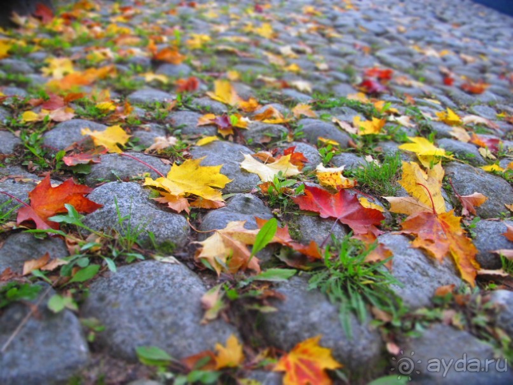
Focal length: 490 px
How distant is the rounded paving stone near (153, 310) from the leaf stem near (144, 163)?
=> about 27.9 cm
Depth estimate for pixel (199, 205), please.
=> about 69.6 cm
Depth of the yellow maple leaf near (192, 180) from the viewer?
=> about 71.6 cm
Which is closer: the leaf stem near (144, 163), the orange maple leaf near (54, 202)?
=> the orange maple leaf
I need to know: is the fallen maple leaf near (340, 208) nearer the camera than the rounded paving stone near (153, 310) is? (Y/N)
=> N
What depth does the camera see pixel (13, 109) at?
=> about 92.0 cm
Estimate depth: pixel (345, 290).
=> about 57.5 cm
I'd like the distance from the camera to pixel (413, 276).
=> about 59.5 cm
